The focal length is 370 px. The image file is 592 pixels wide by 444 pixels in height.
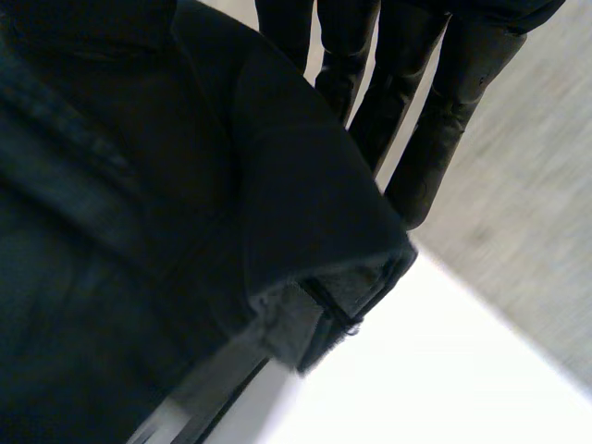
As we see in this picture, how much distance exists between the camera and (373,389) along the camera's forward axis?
36.7 centimetres

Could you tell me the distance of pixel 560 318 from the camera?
482mm

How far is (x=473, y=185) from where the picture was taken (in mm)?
519

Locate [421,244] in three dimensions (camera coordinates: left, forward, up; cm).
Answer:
(-20.0, 56.6, -4.0)

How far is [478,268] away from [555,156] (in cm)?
17.8

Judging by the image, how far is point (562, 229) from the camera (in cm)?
47.0

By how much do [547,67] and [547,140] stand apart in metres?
0.09

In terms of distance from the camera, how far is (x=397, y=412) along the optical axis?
360 mm

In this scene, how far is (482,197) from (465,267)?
0.11m

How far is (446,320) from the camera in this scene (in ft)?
1.46

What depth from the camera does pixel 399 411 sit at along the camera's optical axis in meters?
0.36

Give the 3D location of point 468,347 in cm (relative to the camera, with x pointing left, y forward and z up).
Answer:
(-20.7, 42.6, -15.1)

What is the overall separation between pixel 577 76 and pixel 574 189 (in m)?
0.14

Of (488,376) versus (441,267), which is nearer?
(488,376)

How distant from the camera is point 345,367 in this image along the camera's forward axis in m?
0.38

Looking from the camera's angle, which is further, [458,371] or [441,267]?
[441,267]
